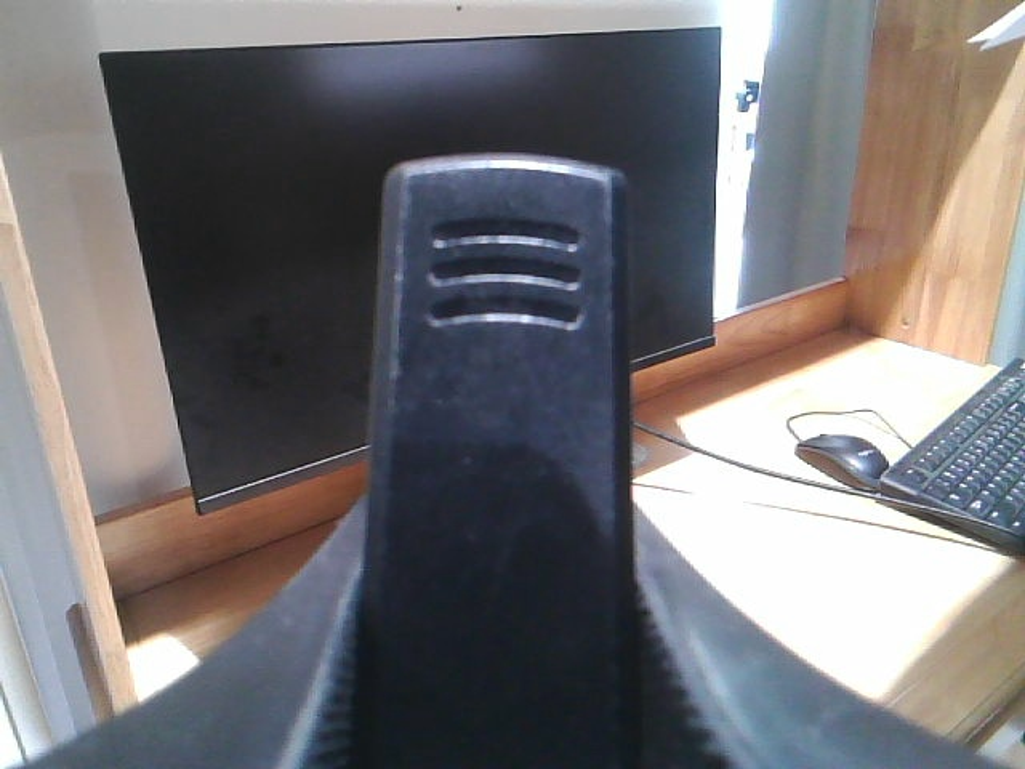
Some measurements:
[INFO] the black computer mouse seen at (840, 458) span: 83 mm
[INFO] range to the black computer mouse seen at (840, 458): 810 mm
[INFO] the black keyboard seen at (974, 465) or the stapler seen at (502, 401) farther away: the black keyboard
